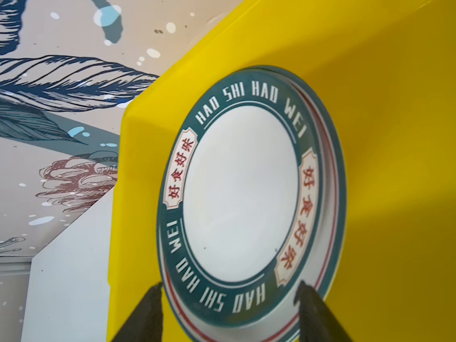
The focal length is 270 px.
> Should the end effector go left or right so it's aligned with the plate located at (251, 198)?
The answer is right.
> Check the distance from my fingertips to the yellow bin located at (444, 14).
Approximately 8.7 inches.
> Along the gripper's forward direction, how far do the fingertips have left to the plate?
Still 4.3 inches.
